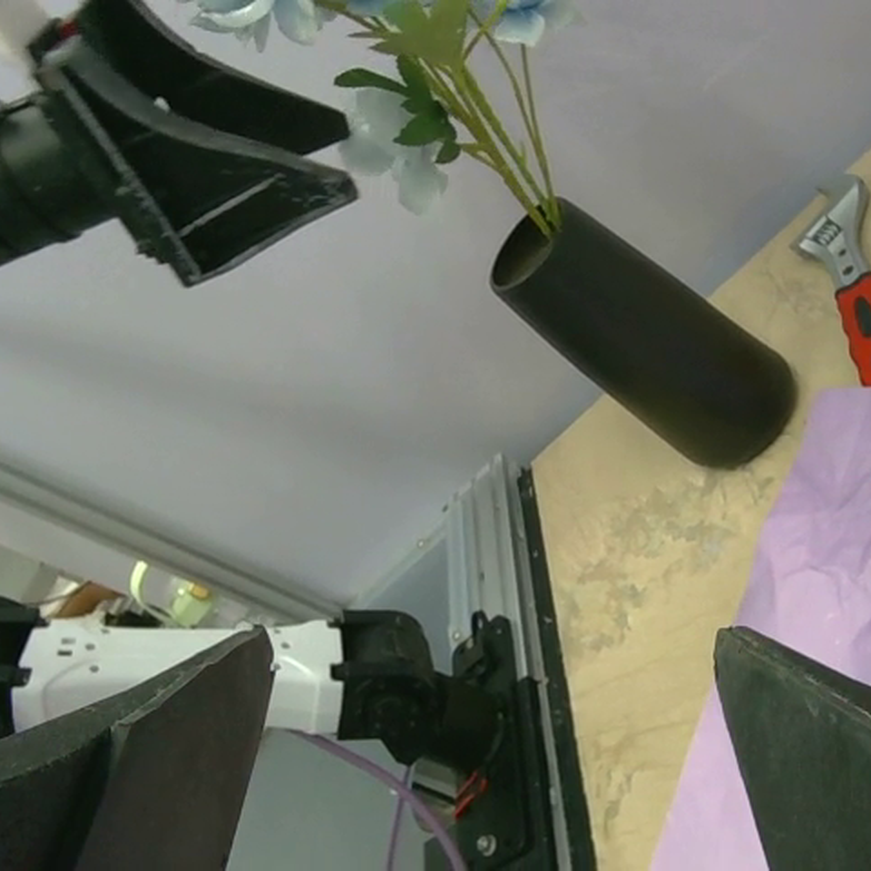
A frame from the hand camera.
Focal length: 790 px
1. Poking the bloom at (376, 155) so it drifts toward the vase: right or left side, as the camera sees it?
Left.
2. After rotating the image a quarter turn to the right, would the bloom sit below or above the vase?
Above.
